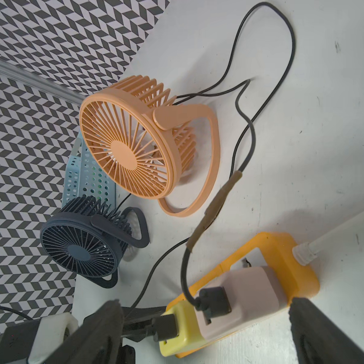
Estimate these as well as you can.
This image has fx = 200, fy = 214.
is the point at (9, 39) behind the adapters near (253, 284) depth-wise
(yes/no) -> yes
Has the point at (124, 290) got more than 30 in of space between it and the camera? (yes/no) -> no
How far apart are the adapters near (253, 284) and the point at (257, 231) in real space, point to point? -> The adapters near (253, 284) and the point at (257, 231) are 2.6 in apart.
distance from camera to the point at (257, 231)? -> The point at (257, 231) is at a depth of 7.1 in.
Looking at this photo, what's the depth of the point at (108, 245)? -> Seen from the camera, the point at (108, 245) lies at a depth of 11.8 in.
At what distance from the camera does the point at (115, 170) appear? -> The range from the camera to the point at (115, 170) is 10.5 in.
